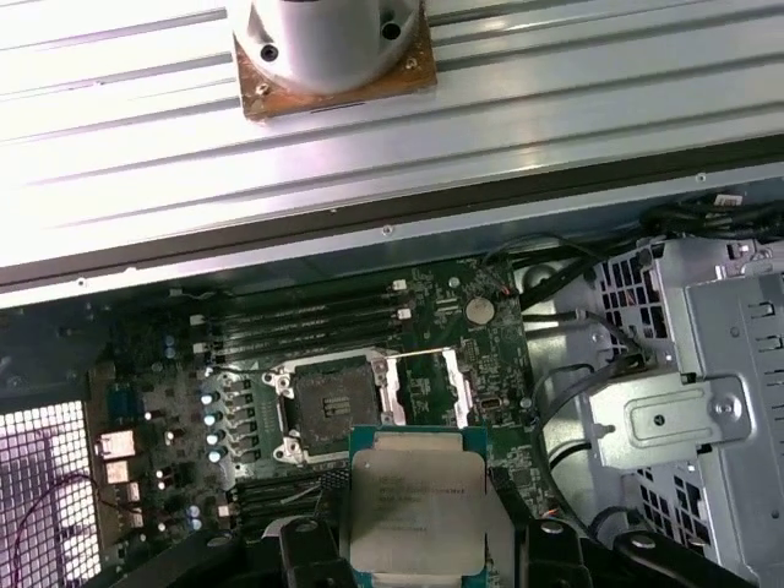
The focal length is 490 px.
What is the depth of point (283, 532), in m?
0.107
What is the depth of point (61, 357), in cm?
28.0
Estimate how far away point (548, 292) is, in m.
0.365
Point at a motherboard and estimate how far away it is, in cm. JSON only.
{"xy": [235, 395], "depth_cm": 35.4}
